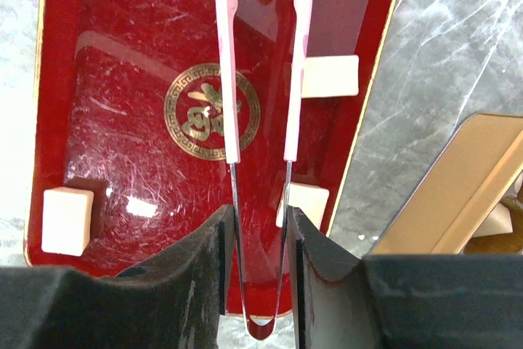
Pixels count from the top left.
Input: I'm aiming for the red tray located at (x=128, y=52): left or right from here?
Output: Left
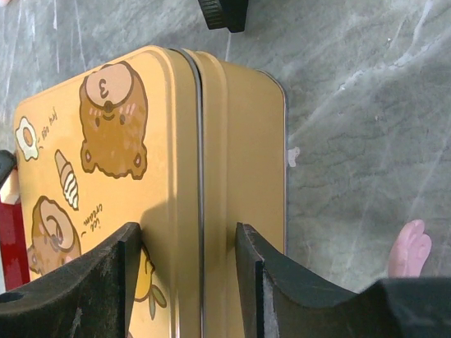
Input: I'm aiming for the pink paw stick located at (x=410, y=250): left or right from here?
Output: Right
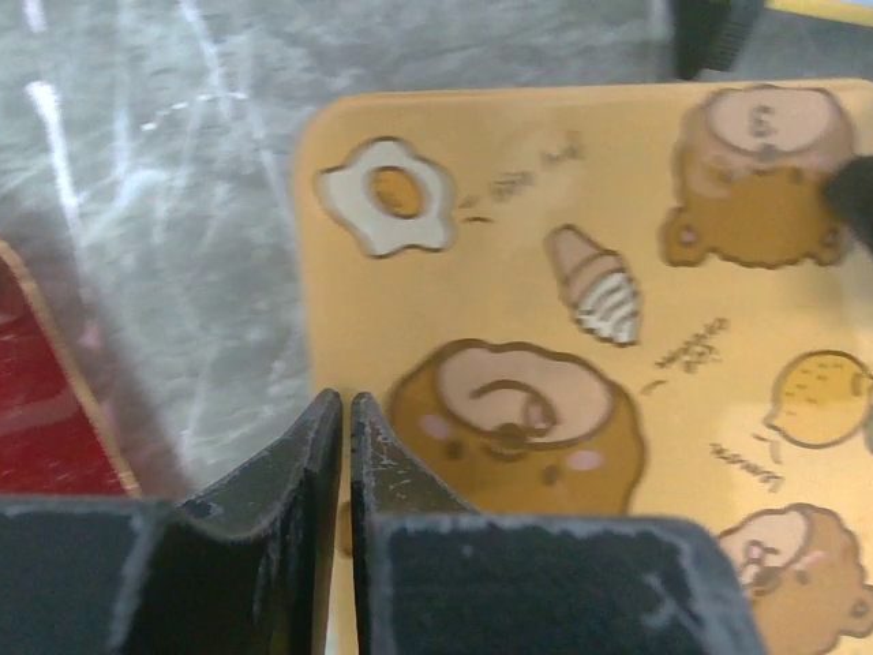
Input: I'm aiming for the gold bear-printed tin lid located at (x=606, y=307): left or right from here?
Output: Right
